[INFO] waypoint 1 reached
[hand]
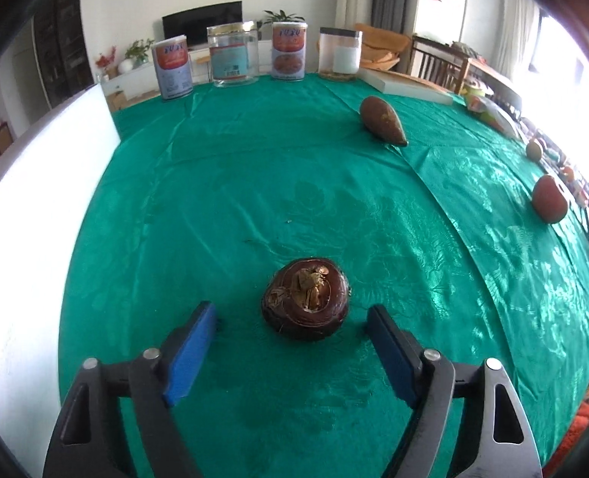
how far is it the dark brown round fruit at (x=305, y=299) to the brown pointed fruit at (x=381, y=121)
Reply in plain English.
They're about 20.9cm apart.

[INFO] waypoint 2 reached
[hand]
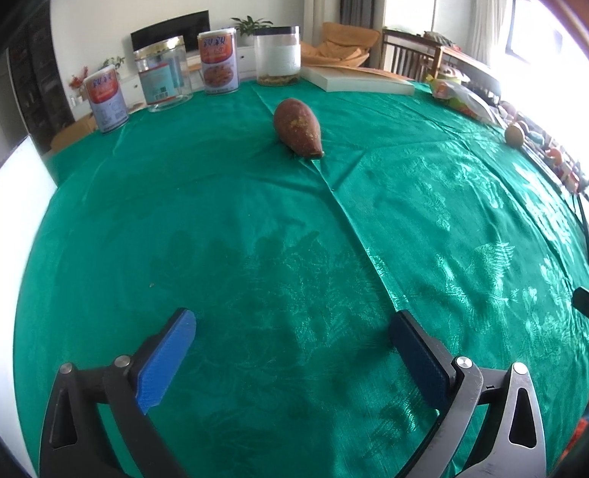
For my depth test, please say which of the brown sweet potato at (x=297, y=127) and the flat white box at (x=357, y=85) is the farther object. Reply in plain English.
That would be the flat white box.

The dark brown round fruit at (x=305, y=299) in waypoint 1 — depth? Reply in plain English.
It's 10.3cm away.

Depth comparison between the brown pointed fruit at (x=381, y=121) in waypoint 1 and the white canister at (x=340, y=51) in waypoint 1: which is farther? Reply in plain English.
The white canister, by depth.

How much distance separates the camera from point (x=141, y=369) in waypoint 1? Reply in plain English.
About 5.6cm.

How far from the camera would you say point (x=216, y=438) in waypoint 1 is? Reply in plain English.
Looks like 7.7cm.

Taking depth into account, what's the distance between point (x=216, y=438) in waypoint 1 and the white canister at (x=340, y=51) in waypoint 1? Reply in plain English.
Close to 53.8cm.

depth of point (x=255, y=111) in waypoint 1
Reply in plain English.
27.1cm from the camera.

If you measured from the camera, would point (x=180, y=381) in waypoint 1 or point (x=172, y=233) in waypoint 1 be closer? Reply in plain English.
point (x=180, y=381) in waypoint 1

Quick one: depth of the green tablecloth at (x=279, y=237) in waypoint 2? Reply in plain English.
14.5cm from the camera.

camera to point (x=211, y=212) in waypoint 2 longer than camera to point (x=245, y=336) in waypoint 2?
yes

